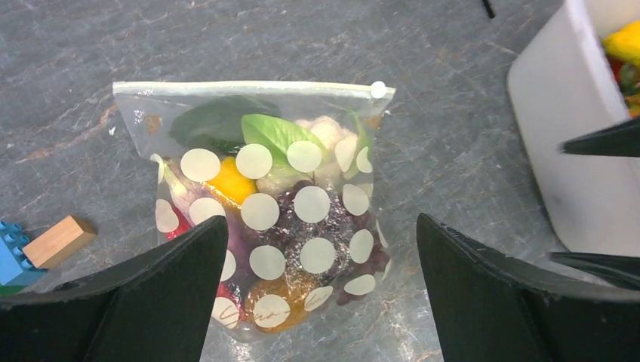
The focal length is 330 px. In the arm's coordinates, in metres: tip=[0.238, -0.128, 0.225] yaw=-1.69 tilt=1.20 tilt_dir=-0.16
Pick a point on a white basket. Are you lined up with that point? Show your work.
White basket: at (567, 101)
Where the gripper would land if lowered vertically: (308, 250)
Error right in the image ≈ 0.262 m
Error up in the image ≈ 0.150 m
Image right, in the arm's axes = (cos(yaw), sin(yaw)) = (cos(-1.69), sin(-1.69)) = (-0.119, -0.993)
Image up, in the arm's axes = (-sin(yaw), cos(yaw)) = (0.993, -0.119)
Move = error right · image right + error up · image up = 0.262 · (-0.119, -0.993) + 0.150 · (0.993, -0.119) = (0.118, -0.278) m
Target = tip + move = (0.238, -0.128) + (0.118, -0.278) = (0.356, -0.406) m
Length of the move = √(0.118² + (-0.278)²) = 0.302 m
Lined up (within 0.02 m)? 0.302 ≥ 0.02, so no
